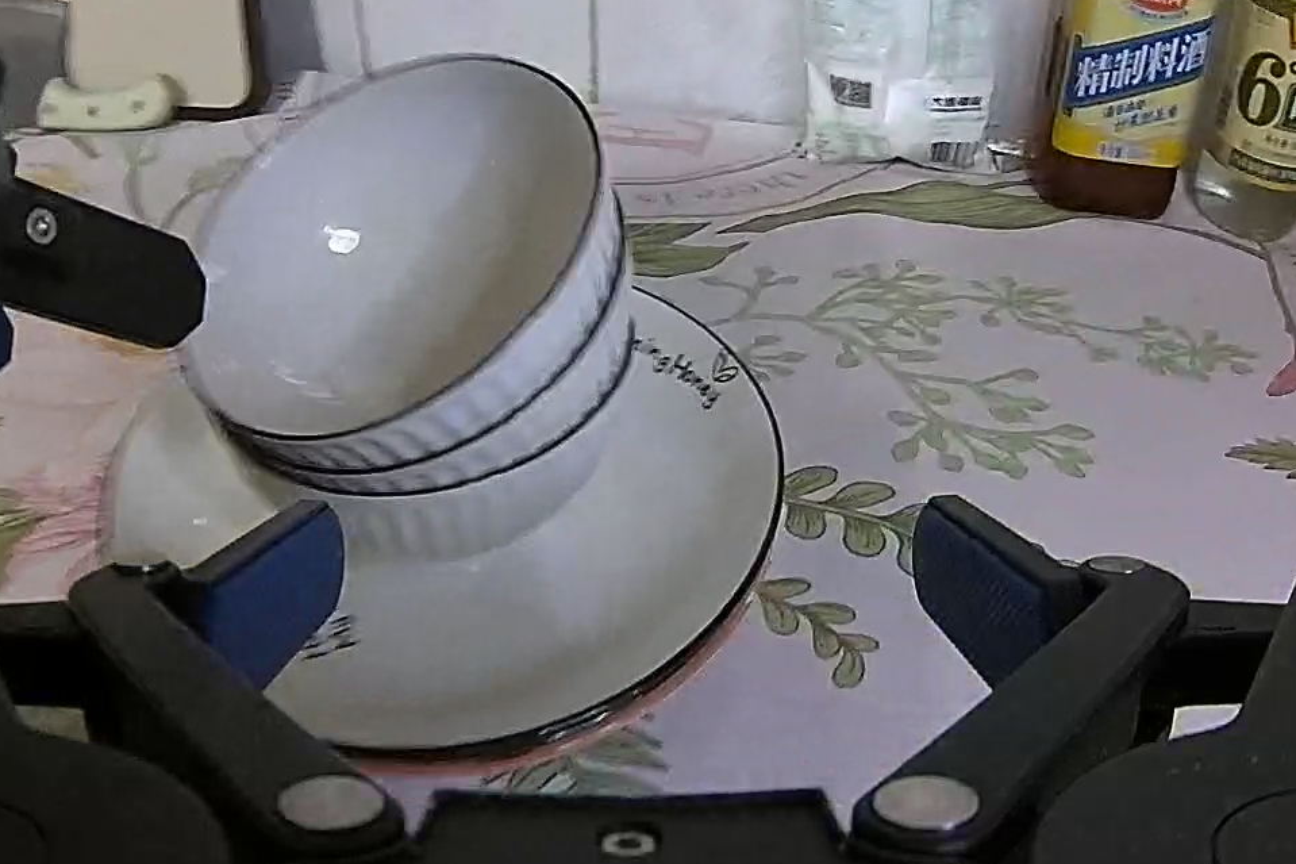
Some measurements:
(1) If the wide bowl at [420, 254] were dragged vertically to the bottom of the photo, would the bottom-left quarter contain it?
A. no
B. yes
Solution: B. yes
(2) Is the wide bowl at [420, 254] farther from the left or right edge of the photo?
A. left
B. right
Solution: B. right
